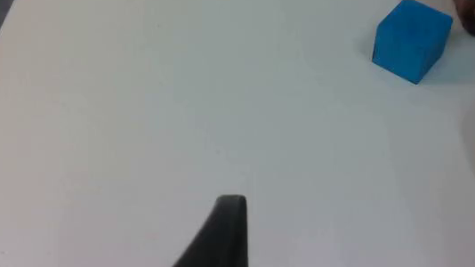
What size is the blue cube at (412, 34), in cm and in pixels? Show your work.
Real size ≈ 6.9 cm
Opposite edges: (393, 73), (427, 6)
Size in the image = √((427 - 393)² + (73 - 6)²) = 75 px
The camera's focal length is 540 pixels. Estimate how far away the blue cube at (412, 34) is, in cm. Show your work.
Depth = focal length · real size / size in the image = 540 · 6.9 / 75 = 49.7 cm
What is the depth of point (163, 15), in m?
0.586
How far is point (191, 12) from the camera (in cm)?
58.8
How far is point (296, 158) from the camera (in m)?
0.463
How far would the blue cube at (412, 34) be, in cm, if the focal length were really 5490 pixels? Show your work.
Depth = focal length · real size / size in the image = 5490 · 6.9 / 75 = 505.1 cm
